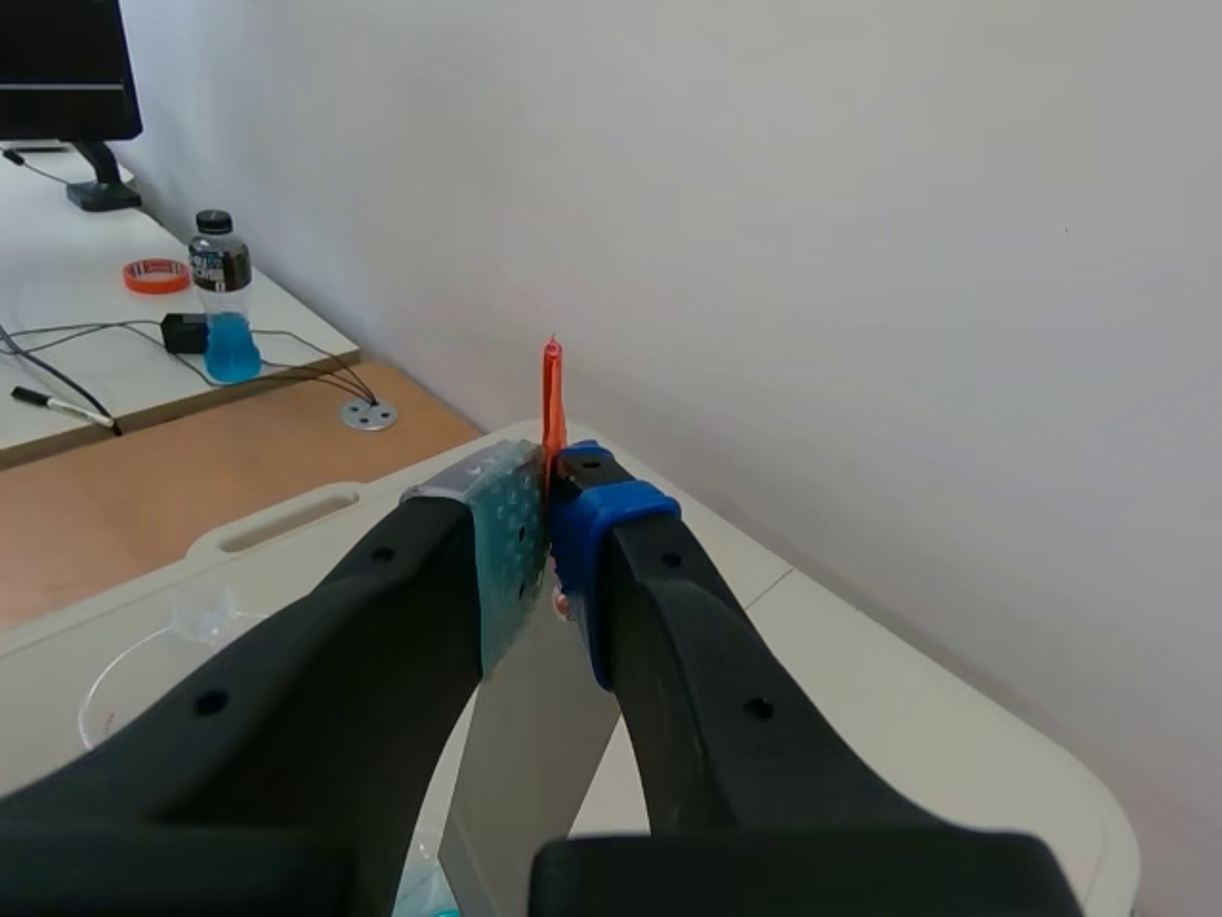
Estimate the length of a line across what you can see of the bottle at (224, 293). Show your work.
Real size ≈ 22.8 cm
Endpoints: (213, 211), (237, 381)
Size in pixels = √((237 − 213)² + (381 − 211)²) = 172 px
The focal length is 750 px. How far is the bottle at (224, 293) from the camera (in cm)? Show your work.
Distance = focal length × real size / size in pixels = 750 × 22.8 / 172 = 99.4 cm
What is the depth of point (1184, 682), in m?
0.568
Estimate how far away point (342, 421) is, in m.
1.011
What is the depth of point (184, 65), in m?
1.223
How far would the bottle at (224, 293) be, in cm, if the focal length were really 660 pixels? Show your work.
Distance = focal length × real size / size in pixels = 660 × 22.8 / 172 = 87.5 cm
